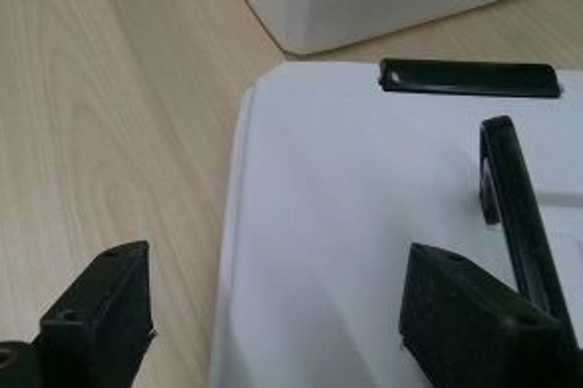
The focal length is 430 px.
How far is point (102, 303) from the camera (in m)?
0.075
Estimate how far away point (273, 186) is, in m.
0.151
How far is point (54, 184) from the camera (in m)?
0.186
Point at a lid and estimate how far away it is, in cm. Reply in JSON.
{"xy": [369, 199], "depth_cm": 14.7}
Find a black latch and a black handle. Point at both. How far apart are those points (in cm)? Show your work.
Black latch: at (470, 78), depth ≈ 16.8 cm
Black handle: at (514, 217), depth ≈ 9.6 cm
Offset in the image plane ≈ 6.5 cm
Depth offset = 16.8 - 9.6 = 7.2 cm
Total distance = √(offset in the image plane² + depth offset²) = √(6.5² + 7.2²) = 9.7 cm
